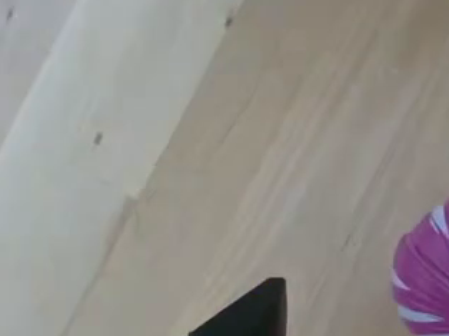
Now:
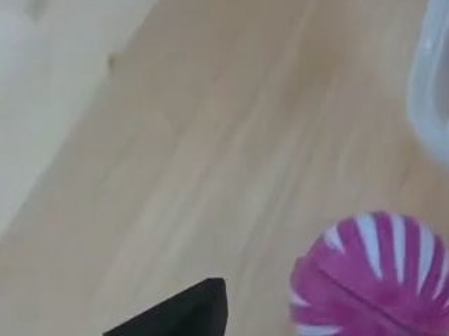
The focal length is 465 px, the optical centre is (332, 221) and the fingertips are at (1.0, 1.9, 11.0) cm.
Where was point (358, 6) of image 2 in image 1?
out of view
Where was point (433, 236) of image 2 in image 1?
out of view
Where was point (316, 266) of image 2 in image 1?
[419, 249]
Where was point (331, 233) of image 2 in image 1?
[437, 213]
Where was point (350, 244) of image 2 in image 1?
out of view
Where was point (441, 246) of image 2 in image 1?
out of view
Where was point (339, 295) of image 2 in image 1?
[440, 283]
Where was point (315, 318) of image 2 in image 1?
[414, 302]
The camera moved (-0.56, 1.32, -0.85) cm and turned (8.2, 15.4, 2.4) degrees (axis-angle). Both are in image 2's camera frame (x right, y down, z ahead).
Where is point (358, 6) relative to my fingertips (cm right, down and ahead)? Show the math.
Same point in image 1: out of view, so can't triangulate
Depth ~ 21.3 cm
Right of the camera ~ 1.2 cm
Down from the camera ~ -10.0 cm
Offset = (right, down, depth) - fingertips = (1.2, -10.0, 21.3) - (1.0, 1.9, 11.0) = (0.2, -11.9, 10.3) cm
Between the fingers? no
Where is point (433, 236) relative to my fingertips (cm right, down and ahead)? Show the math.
Same point in image 1: out of view, so can't triangulate
Depth ~ 14.8 cm
Right of the camera = (x - centre x) * depth / focal length = (433 - 332) * 14.8 / 465 = 3.2 cm
Down from the camera = (y - centre y) * depth / focal length = (236 - 221) * 14.8 / 465 = 0.5 cm
Offset = (right, down, depth) - fingertips = (3.2, 0.5, 14.8) - (1.0, 1.9, 11.0) = (2.2, -1.4, 3.8) cm
Between the fingers? no
